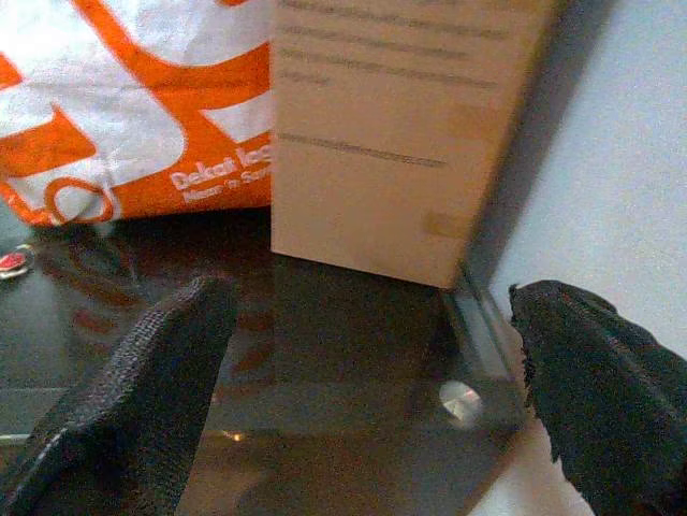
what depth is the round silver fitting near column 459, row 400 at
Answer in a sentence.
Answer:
Measured from the camera, the round silver fitting near column 459, row 400 is 31.5 cm away.
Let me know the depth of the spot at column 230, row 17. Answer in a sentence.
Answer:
The spot at column 230, row 17 is at a depth of 31.8 cm.
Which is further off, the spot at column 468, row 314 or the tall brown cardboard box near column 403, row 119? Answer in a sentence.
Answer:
Of the spot at column 468, row 314 and the tall brown cardboard box near column 403, row 119, the one sitting further away is the spot at column 468, row 314.
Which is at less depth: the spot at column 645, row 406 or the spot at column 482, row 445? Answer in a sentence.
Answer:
Comparing the spot at column 645, row 406 and the spot at column 482, row 445, the smaller distance from the camera belongs to the spot at column 645, row 406.
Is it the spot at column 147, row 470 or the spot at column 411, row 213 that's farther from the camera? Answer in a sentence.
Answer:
In terms of distance to the camera, between the spot at column 147, row 470 and the spot at column 411, row 213 the larger belongs to the spot at column 411, row 213.
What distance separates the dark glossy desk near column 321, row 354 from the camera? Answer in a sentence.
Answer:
The image puts the dark glossy desk near column 321, row 354 at a depth of 33.5 cm.
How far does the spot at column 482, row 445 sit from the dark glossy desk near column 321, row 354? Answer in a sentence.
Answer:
The distance from the dark glossy desk near column 321, row 354 to the spot at column 482, row 445 is 13.7 cm.
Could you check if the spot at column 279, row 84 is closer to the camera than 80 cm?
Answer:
yep
